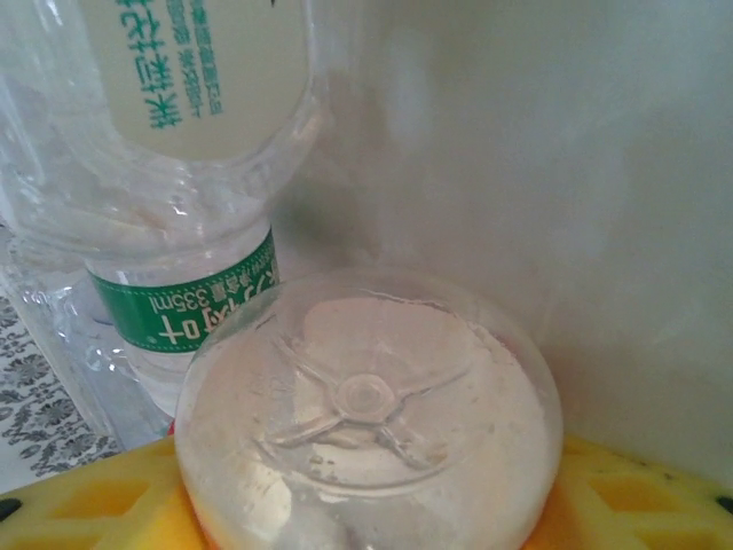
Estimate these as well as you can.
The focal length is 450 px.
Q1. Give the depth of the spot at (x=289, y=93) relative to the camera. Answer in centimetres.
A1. Around 7.4 centimetres

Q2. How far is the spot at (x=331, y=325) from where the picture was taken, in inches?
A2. Around 3.0 inches

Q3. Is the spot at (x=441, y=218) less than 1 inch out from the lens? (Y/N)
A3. N

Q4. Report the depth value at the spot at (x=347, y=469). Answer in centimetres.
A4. Around 5.9 centimetres

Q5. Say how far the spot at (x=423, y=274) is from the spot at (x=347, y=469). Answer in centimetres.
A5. Around 4.3 centimetres

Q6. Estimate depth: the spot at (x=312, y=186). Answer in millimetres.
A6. Around 107 millimetres

